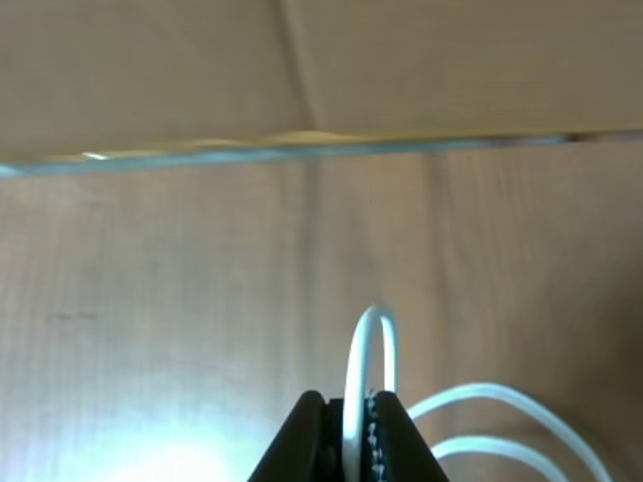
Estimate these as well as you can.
- The point at [224, 243] or the point at [619, 383]: which one is farther away from the camera?
= point at [224, 243]
- Where along the depth axis is the point at [543, 283], counting from the camera? Measure in inches. Number only.
= 10.3
- Estimate how far the point at [189, 246] lies from the point at [224, 243] in the physical scene. Measure in inches. Number only.
= 0.8
- From this vantage point, how far off is the point at [436, 348]? Measure in inches. Number only.
= 10.2
